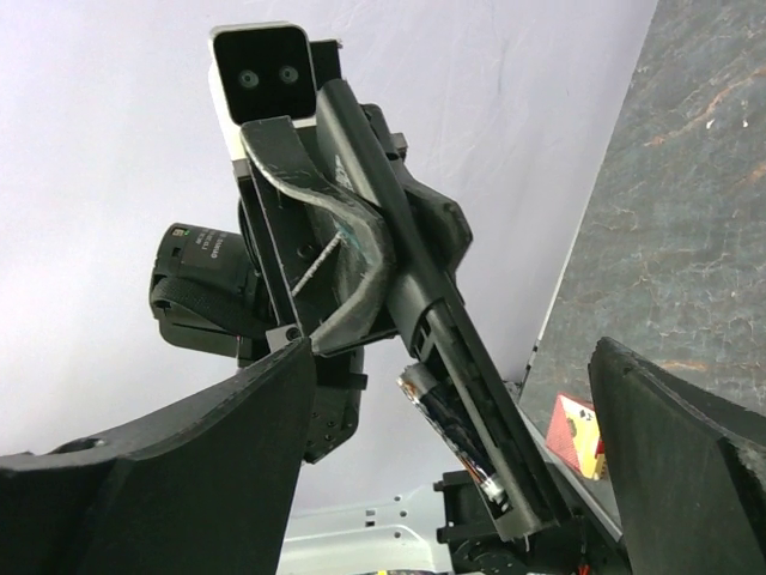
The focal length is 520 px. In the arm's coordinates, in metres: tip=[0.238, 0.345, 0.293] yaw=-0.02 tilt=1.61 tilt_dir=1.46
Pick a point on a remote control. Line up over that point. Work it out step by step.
Remote control: pixel (486, 383)
Where the gripper would land: (452, 347)
Offset right in the image ≈ 0.010 m
Offset up in the image ≈ -0.019 m
Image right, in the arm's axes = (cos(yaw), sin(yaw)) = (cos(-0.02), sin(-0.02)) = (1.000, -0.020)
Image up, in the arm's axes = (-sin(yaw), cos(yaw)) = (0.020, 1.000)
Move = offset right · image right + offset up · image up = 0.010 · (1.000, -0.020) + (-0.019) · (0.020, 1.000) = (0.010, -0.019) m
Target = tip + move = (0.238, 0.345) + (0.010, -0.019) = (0.248, 0.326) m
Distance to move = √(0.010² + (-0.019)²) = 0.021 m
Lined up before moving (within 0.02 m)? 0.021 ≥ 0.02, so no
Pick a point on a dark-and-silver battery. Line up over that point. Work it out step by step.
Dark-and-silver battery: pixel (447, 429)
Where the gripper would land: (452, 347)
Offset right in the image ≈ -0.009 m
Offset up in the image ≈ -0.022 m
Image right, in the arm's axes = (cos(yaw), sin(yaw)) = (cos(-0.02), sin(-0.02)) = (1.000, -0.020)
Image up, in the arm's axes = (-sin(yaw), cos(yaw)) = (0.020, 1.000)
Move = offset right · image right + offset up · image up = -0.009 · (1.000, -0.020) + (-0.022) · (0.020, 1.000) = (-0.009, -0.022) m
Target = tip + move = (0.238, 0.345) + (-0.009, -0.022) = (0.229, 0.323) m
Distance to move = √((-0.009)² + (-0.022)²) = 0.024 m
Lined up before moving (within 0.02 m)? 0.024 ≥ 0.02, so no
